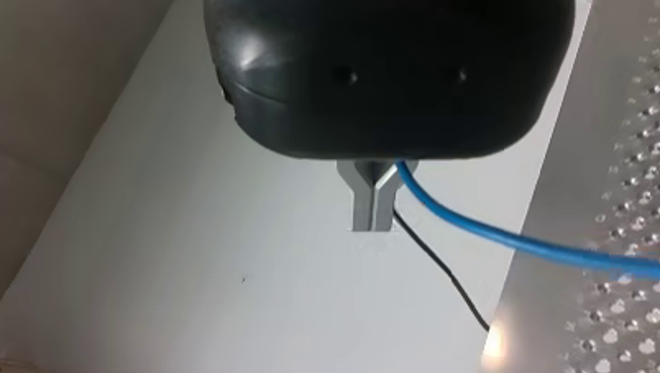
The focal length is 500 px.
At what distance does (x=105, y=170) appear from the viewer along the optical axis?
2.036m

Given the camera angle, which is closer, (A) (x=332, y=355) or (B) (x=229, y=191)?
(A) (x=332, y=355)

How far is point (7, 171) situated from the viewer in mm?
1922

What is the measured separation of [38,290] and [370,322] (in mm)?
1398

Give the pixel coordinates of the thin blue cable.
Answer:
(504, 235)

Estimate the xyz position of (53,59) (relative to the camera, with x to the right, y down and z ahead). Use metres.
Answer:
(-1.094, -0.499, 2.006)

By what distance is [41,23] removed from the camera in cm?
194.8

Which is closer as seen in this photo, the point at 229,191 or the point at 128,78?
the point at 229,191

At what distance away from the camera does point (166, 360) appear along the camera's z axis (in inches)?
54.54

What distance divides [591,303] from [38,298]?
1.983 metres

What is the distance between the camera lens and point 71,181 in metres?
2.132

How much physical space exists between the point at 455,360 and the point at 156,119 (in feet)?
5.039

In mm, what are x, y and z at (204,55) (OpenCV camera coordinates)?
(-514, -537, 2073)

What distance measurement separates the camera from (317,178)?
141.0cm

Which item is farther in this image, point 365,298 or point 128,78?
point 128,78

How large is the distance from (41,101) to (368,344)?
1666 mm

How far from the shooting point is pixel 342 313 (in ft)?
3.807

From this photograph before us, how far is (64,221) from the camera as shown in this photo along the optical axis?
6.586 ft
